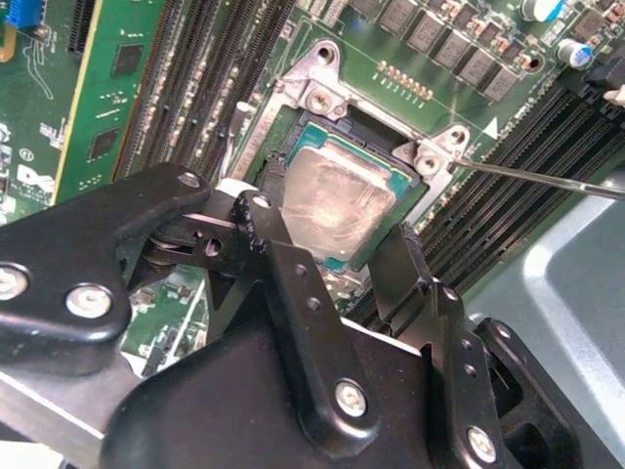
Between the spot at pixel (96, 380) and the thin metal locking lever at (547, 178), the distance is 11.4 cm.
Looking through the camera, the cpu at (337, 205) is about 15.0 cm away.
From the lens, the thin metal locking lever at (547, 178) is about 10.5 cm away.
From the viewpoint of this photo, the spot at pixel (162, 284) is 18.7 cm away.
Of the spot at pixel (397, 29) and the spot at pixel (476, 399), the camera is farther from the spot at pixel (397, 29).
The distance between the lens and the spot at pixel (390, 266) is 13.9 cm.
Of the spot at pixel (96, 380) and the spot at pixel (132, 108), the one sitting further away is the spot at pixel (132, 108).
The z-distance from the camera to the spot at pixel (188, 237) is 9.8 cm.
